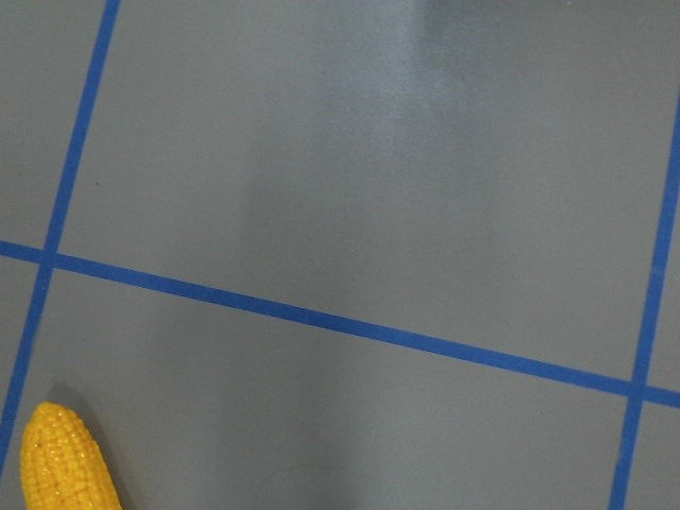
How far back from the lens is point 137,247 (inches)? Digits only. 13.1
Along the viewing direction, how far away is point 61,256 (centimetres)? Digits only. 33.2
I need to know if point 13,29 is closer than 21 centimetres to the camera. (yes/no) No.
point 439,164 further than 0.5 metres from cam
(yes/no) No.
